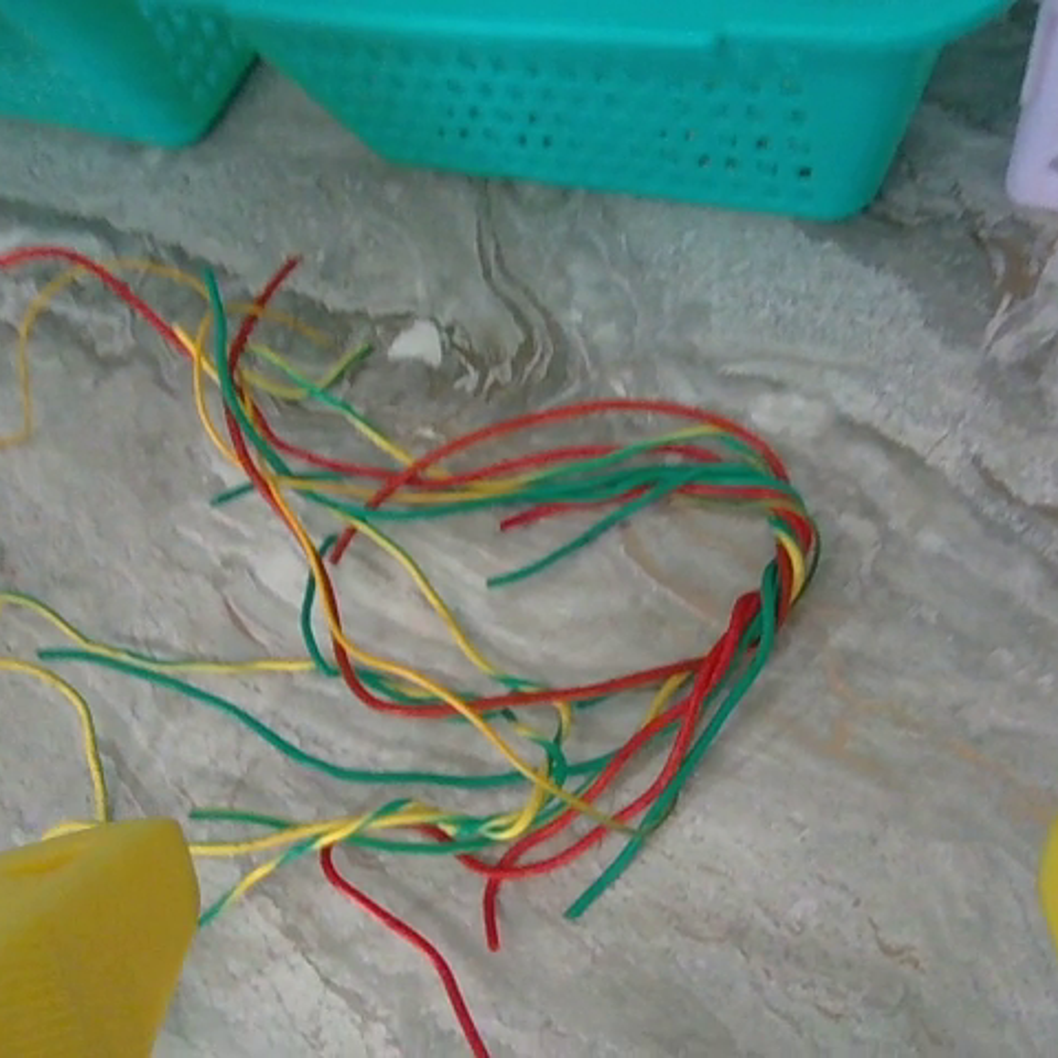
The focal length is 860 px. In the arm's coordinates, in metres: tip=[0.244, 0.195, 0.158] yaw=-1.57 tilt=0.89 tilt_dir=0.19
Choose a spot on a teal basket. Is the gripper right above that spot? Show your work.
Teal basket: pixel (113, 67)
Going straight down, the gripper lands at: (744, 893)
Offset right in the picture ≈ -0.202 m
Offset up in the picture ≈ 0.283 m
Picture right, in the arm's axes = (cos(yaw), sin(yaw)) = (cos(-1.57), sin(-1.57)) = (0.001, -1.000)
Picture up, in the arm's axes = (-sin(yaw), cos(yaw)) = (1.000, 0.001)
Move = offset right * picture right + offset up * picture up = -0.202 * (0.001, -1.000) + 0.283 * (1.000, 0.001) = (0.283, 0.202) m
Goal = tip + move = (0.244, 0.195) + (0.283, 0.202) = (0.527, 0.397) m
Length of the move = sqrt(0.283^2 + 0.202^2) = 0.348 m
Lined up (within 0.02 m)? 0.348 >= 0.02, so no
